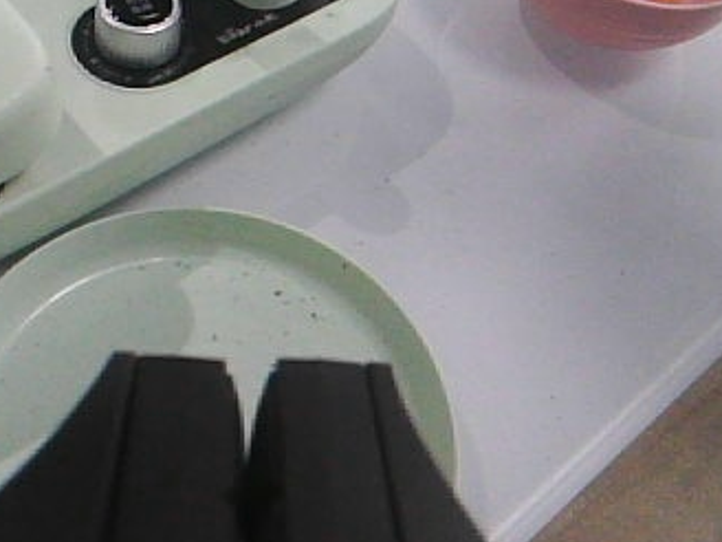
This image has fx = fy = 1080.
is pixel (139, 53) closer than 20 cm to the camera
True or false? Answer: False.
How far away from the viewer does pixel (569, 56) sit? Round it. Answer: 55 cm.
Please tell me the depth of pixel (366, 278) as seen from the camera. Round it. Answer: 43 cm.
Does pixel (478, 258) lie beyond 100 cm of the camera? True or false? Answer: False.
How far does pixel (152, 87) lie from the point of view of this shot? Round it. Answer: 41 cm.
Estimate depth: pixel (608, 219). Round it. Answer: 50 cm.
